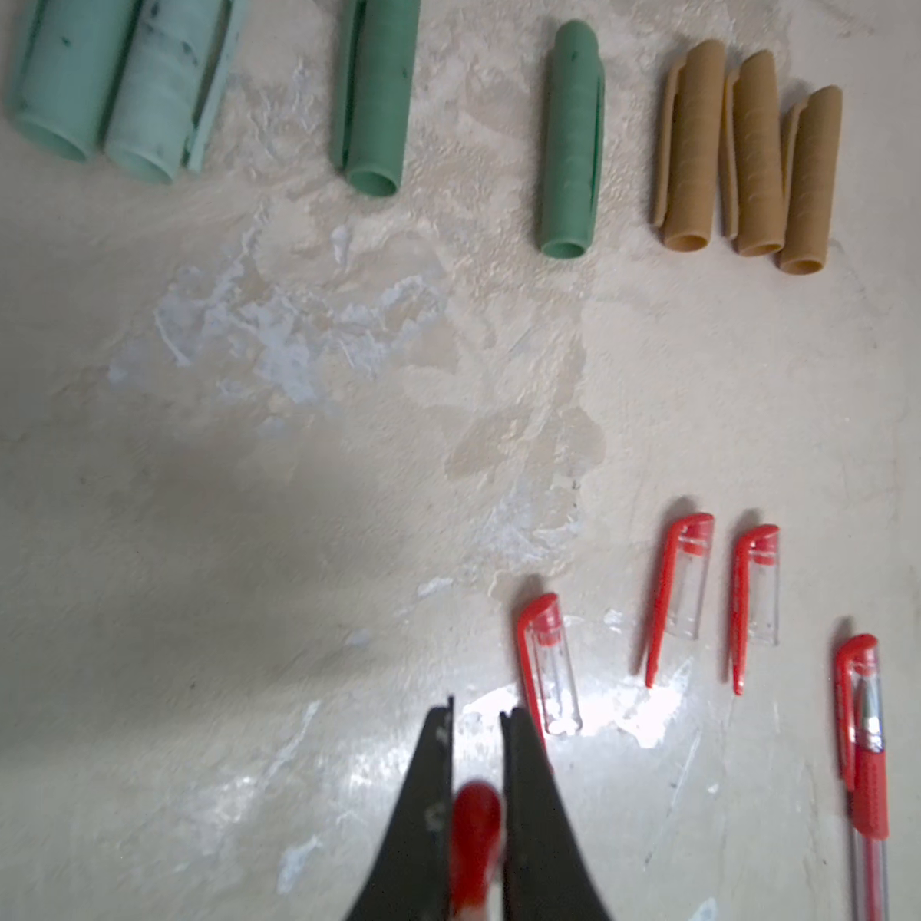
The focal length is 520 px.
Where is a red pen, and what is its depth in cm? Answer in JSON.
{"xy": [856, 669], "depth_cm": 18.4}
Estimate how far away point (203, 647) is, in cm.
12.0
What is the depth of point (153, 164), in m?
0.11
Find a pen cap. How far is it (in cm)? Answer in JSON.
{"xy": [574, 100], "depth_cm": 14.0}
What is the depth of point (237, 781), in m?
0.12
